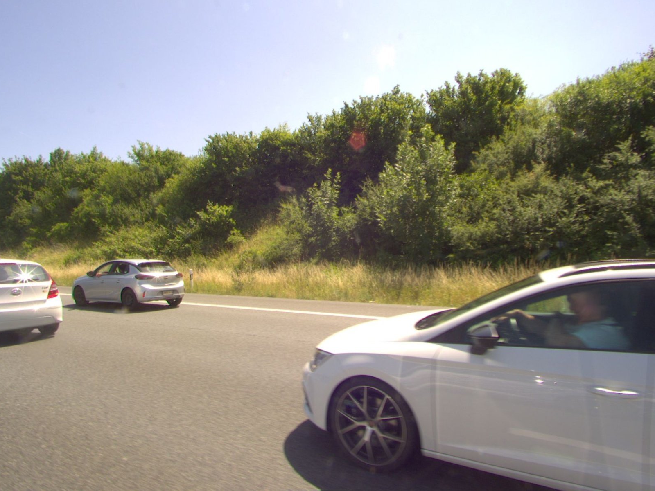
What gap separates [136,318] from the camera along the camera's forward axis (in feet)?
32.6

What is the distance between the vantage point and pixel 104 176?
4119cm

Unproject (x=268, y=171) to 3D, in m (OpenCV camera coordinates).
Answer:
(-4.43, -5.40, 30.36)

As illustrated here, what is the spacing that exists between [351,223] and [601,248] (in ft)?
35.0

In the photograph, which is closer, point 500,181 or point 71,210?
point 500,181

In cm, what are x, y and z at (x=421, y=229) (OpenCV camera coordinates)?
(371, -61, 1591)

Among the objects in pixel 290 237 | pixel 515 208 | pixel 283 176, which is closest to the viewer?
pixel 515 208

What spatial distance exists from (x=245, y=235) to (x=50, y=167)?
36.2m

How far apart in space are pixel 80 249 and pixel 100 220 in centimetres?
380

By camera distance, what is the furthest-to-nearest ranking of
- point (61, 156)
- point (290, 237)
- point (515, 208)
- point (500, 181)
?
point (61, 156) → point (290, 237) → point (500, 181) → point (515, 208)

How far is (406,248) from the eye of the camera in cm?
1690

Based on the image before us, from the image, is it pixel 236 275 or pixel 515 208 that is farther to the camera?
pixel 236 275

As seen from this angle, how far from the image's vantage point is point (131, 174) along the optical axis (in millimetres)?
39953

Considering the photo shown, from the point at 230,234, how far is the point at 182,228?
3.91m

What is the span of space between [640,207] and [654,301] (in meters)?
13.6

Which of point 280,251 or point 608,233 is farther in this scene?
point 280,251

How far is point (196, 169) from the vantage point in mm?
31803

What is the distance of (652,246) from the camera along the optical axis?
1302cm

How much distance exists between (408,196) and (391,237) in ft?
11.1

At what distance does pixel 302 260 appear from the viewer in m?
21.6

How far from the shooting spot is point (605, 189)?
15.2 m

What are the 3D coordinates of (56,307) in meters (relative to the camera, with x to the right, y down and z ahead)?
(-5.07, 1.12, 7.45)

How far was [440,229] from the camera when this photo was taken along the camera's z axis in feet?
55.6
